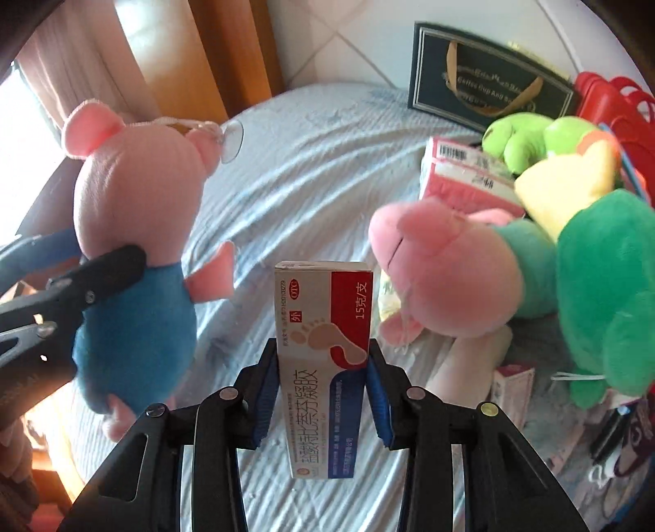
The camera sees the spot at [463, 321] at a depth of 126 mm.
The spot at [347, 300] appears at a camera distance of 95 mm.
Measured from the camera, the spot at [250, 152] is 331 mm away.
